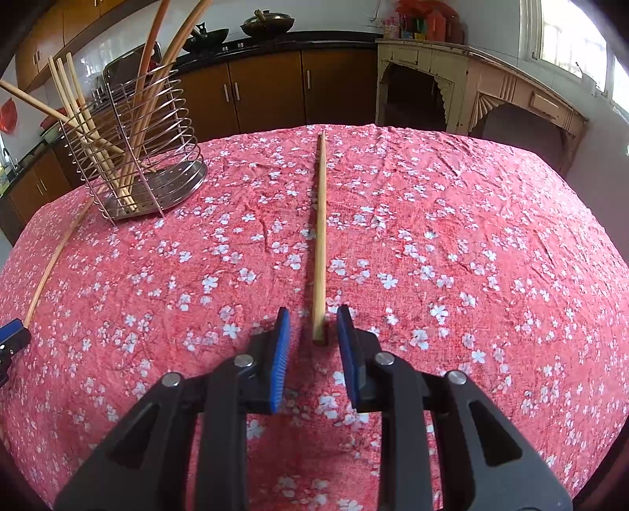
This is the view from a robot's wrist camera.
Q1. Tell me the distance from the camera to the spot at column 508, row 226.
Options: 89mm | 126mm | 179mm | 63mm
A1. 179mm

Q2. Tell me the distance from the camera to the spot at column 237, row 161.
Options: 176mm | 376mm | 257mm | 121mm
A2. 257mm

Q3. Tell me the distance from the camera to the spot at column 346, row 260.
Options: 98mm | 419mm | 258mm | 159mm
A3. 159mm

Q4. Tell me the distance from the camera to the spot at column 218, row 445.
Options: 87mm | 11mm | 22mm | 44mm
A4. 44mm

